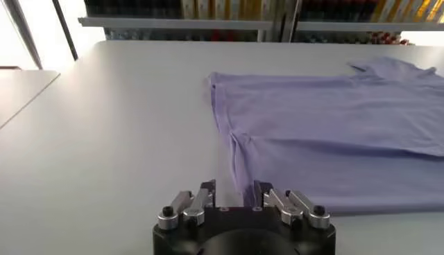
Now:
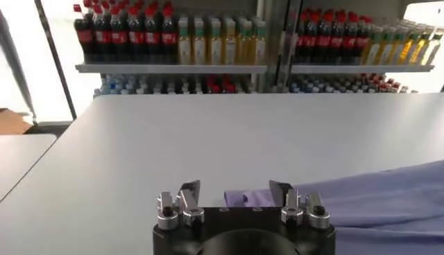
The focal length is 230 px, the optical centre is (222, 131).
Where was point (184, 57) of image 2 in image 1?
[187, 10]
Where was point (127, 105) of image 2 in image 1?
[127, 50]
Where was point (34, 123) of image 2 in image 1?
hidden
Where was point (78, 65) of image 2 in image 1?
[81, 18]
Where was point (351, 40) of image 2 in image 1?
out of view
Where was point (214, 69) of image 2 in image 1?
[218, 25]
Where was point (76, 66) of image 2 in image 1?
[79, 19]
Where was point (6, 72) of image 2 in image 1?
[12, 28]
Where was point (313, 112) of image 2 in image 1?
[310, 60]
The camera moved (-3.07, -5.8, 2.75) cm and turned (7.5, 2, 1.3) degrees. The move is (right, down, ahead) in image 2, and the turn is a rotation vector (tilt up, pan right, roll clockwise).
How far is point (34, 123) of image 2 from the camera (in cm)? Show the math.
Same point in image 1: hidden, so can't triangulate
Estimated depth: about 177.4 cm
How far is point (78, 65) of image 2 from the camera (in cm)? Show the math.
Same point in image 1: (81, 18)
Lens distortion: small
With the camera's turn undone = (81, 18) rotated by (-7.5, -2, -1.3) degrees = (75, 54)
Disparity in y = 54 - 65 = -11 px
Pixels from centre = 54 - 131 = -77 px
Depth = (focal length * move down - pixels from centre * move ahead) / disparity = (230 * (-5.8) - (-77) * 2.75) / (-11) = (-1334 - (-211.75)) / (-11) = -1122.25 / (-11) = 102.0 cm
